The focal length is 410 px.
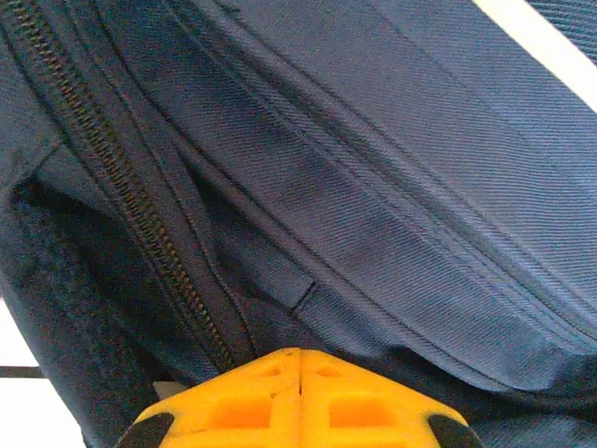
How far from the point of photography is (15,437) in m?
0.125

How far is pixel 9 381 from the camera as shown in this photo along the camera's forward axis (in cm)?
12.5

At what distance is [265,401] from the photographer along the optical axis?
7.0 centimetres

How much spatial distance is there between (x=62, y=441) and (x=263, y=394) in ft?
0.326

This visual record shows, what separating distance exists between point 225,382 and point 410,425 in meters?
0.033

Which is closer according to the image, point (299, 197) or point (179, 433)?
point (179, 433)

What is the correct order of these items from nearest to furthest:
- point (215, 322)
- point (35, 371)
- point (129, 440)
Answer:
point (129, 440) < point (215, 322) < point (35, 371)

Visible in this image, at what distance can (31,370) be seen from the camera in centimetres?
12.7

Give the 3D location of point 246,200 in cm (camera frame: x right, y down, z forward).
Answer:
(-1.4, -0.6, 10.7)

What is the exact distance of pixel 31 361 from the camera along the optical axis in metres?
0.127

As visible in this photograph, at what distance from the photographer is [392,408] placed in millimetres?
68

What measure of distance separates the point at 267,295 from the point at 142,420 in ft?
0.180

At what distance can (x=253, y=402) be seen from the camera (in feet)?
0.232

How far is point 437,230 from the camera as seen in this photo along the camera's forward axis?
111 mm

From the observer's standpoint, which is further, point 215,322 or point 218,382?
point 215,322

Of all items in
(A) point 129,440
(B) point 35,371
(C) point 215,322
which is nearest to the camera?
(A) point 129,440

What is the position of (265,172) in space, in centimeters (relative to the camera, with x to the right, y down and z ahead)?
(-0.9, -1.4, 10.7)

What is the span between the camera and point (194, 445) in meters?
0.057

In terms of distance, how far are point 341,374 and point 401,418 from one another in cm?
1.6

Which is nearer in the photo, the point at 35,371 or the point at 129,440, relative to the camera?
the point at 129,440

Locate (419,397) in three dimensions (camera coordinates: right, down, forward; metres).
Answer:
(0.021, 0.030, 0.070)

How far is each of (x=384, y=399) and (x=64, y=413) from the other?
112 millimetres
